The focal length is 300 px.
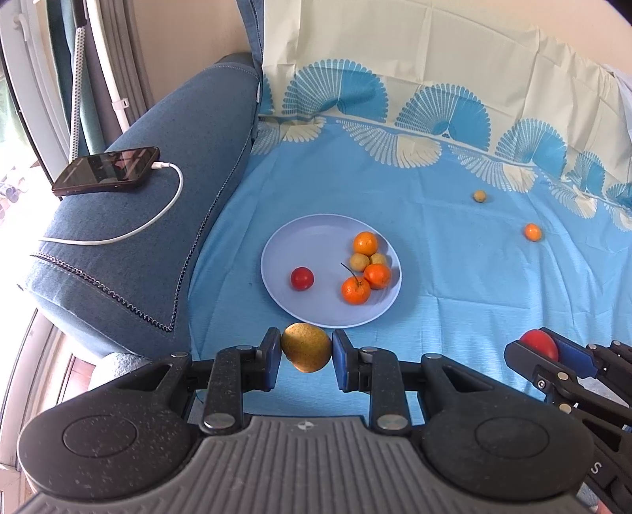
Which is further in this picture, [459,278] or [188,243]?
[459,278]

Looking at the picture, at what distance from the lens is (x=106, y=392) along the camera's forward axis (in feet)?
0.204

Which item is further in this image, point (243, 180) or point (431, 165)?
point (431, 165)

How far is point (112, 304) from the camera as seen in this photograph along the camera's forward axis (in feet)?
0.783

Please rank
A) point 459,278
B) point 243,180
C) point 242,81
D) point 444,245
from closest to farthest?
point 459,278, point 444,245, point 243,180, point 242,81

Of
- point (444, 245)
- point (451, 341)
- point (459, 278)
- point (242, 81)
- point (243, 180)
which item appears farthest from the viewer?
point (242, 81)

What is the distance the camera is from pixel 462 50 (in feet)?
1.632

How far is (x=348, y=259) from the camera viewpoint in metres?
0.433

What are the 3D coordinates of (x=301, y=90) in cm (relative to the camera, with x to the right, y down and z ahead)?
(-1.4, -40.6, 60.1)

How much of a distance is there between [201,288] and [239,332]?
0.093 metres

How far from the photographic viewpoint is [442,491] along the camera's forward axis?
1.50 inches

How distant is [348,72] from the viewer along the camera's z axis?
0.578 metres

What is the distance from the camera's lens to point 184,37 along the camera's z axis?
0.672m

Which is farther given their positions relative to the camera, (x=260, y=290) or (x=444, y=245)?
(x=444, y=245)

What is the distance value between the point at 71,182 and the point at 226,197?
0.269 metres

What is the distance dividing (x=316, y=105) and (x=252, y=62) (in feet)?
0.755

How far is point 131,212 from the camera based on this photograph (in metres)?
0.285

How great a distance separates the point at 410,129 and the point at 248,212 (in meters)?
0.476

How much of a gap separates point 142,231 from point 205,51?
2.599 ft

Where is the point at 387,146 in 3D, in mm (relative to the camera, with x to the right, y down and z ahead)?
(179, -265, 608)

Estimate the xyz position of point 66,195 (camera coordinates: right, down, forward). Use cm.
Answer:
(-31.5, -8.9, 27.9)

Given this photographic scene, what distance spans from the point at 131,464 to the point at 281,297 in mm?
342

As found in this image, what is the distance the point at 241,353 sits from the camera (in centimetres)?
9.9
